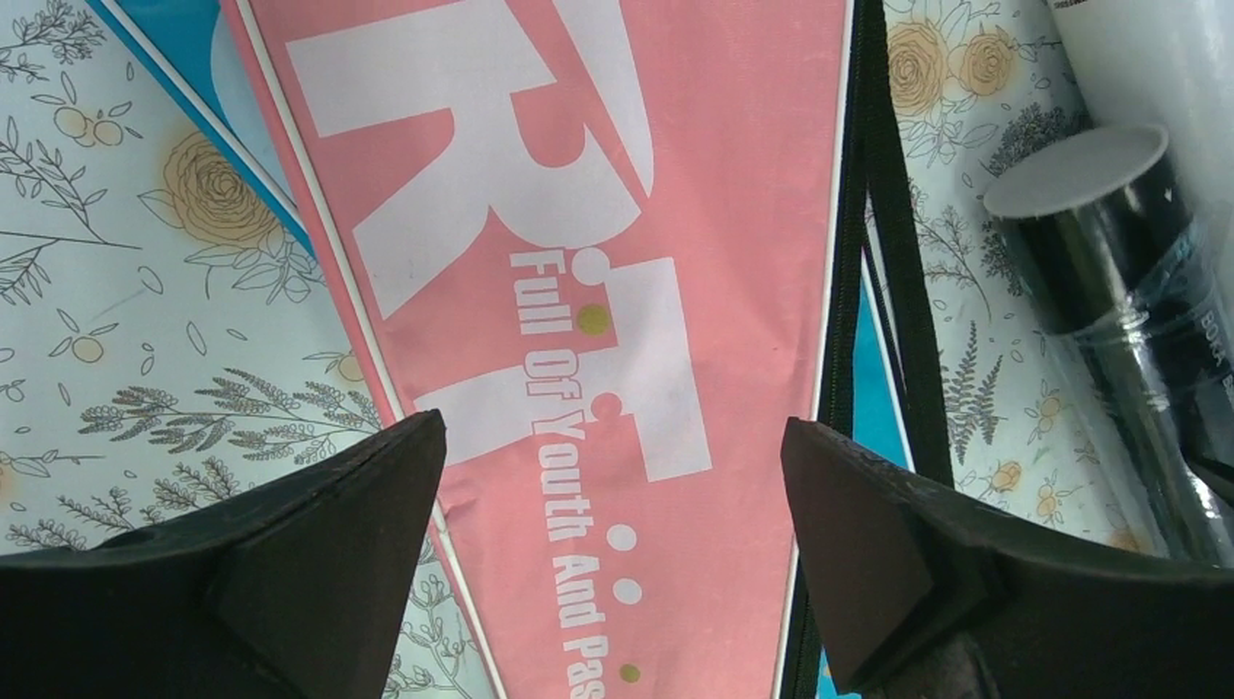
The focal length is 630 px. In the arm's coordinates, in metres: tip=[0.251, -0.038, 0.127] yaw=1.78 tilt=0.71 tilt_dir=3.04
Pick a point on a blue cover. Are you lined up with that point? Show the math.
Blue cover: at (173, 32)
Going straight down, the gripper lands at: (558, 366)
Offset right in the picture ≈ -0.119 m
Offset up in the picture ≈ 0.110 m
Picture right, in the arm's axes = (cos(yaw), sin(yaw)) = (cos(1.78), sin(1.78)) = (-0.208, 0.978)
Picture up, in the arm's axes = (-sin(yaw), cos(yaw)) = (-0.978, -0.208)
Move = offset right × picture right + offset up × picture up = -0.119 × (-0.208, 0.978) + 0.110 × (-0.978, -0.208) = (-0.083, -0.139) m
New position = tip + move = (0.251, -0.038) + (-0.083, -0.139) = (0.168, -0.177) m
Length of the move = √((-0.083)² + (-0.139)²) = 0.162 m
Lined up (within 0.02 m)? 0.162 ≥ 0.02, so no
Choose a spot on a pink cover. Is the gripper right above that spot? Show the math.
Pink cover: at (559, 156)
Going straight down, the gripper lands at: (558, 366)
Offset right in the picture ≈ 0.000 m
Offset up in the picture ≈ 0.072 m
Picture right, in the arm's axes = (cos(yaw), sin(yaw)) = (cos(1.78), sin(1.78)) = (-0.208, 0.978)
Picture up, in the arm's axes = (-sin(yaw), cos(yaw)) = (-0.978, -0.208)
Move = offset right × picture right + offset up × picture up = 0.000 × (-0.208, 0.978) + 0.072 × (-0.978, -0.208) = (-0.070, -0.015) m
New position = tip + move = (0.251, -0.038) + (-0.070, -0.015) = (0.181, -0.053) m
Length of the move = √((-0.070)² + (-0.015)²) = 0.072 m
Lined up (within 0.02 m)? 0.072 ≥ 0.02, so no
